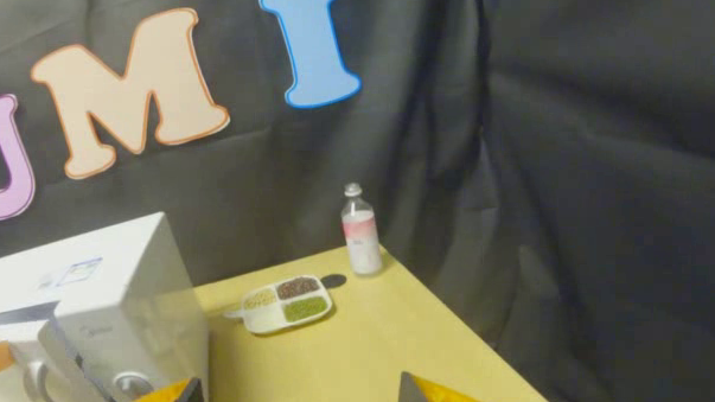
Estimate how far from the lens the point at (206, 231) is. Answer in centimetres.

75.6 centimeters

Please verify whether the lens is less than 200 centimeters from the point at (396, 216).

yes

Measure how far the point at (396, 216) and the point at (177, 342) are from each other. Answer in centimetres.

60.2 centimeters

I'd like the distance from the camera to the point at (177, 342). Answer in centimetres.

38.5 centimeters

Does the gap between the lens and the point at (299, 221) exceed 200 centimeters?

no

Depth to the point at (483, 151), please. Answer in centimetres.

90.2 centimeters

